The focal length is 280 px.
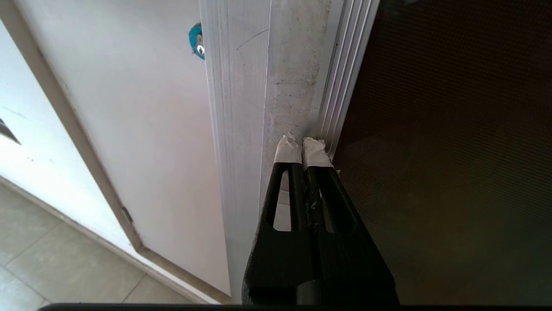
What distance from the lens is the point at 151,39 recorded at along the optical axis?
416 millimetres

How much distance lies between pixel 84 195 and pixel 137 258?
0.443 m

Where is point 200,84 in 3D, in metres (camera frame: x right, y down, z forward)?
(-0.118, -0.111, 0.433)

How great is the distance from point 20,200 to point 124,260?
779 mm

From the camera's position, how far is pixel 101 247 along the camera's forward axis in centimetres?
140.1

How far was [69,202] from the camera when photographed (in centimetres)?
121.7

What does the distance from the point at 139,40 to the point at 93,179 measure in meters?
0.628

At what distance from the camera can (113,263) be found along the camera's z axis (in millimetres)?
1350

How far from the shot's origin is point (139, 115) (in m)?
0.569

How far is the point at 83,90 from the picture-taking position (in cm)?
60.2

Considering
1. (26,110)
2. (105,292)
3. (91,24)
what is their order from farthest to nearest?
1. (105,292)
2. (26,110)
3. (91,24)

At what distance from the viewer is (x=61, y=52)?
54.4cm

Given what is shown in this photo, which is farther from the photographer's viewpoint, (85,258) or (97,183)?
(85,258)

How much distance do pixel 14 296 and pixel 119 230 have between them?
62.7 centimetres

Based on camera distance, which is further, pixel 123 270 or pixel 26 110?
pixel 123 270

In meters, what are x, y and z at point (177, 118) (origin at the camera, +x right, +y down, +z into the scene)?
(-0.186, -0.071, 0.520)

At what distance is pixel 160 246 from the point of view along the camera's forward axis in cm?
112.7

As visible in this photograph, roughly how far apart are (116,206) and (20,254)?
814 millimetres

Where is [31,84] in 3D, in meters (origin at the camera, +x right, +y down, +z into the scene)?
(-0.570, -0.167, 0.642)

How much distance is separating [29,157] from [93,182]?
0.373m

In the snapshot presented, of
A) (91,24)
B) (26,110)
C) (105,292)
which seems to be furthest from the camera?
(105,292)

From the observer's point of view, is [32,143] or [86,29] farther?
[32,143]

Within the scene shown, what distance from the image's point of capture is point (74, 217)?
135.6 centimetres
